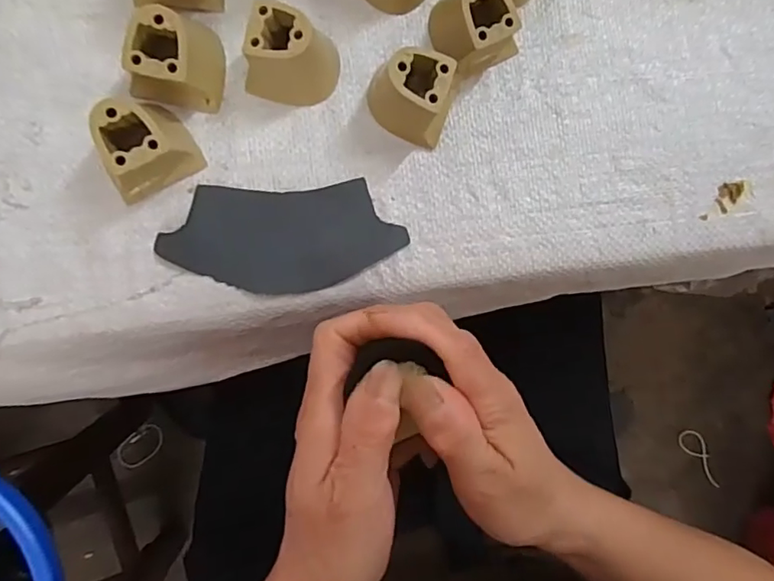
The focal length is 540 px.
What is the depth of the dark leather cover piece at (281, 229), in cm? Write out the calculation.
Edge pixels: (153, 243), (408, 233)
Real size ≈ 13.5 cm
Apparent size = √((408 - 153)² + (243 - 233)²) = 255 px
Distance = focal length · real size / apparent size = 540 · 13.5 / 255 = 28.6 cm
